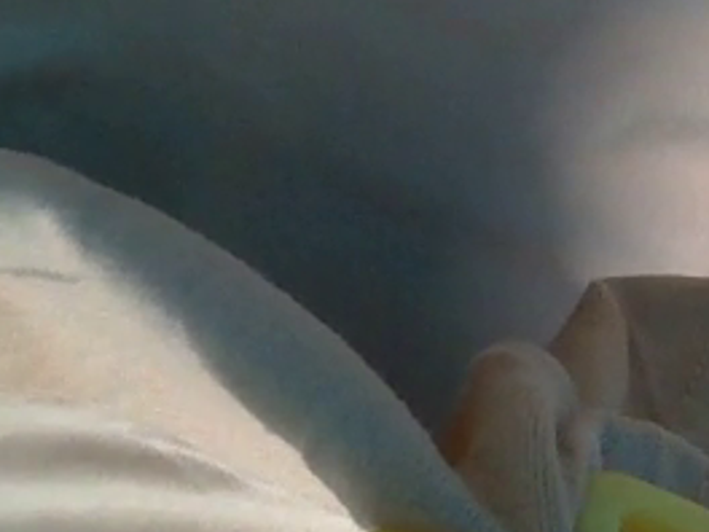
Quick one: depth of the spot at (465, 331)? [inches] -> Approx. 9.2 in
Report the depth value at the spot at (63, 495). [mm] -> Approx. 220 mm
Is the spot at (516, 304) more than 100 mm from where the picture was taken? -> Yes
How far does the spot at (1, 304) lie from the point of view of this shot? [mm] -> Approx. 187 mm
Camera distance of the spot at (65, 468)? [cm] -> Approx. 21.7 cm
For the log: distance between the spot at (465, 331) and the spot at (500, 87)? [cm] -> Approx. 5.6 cm
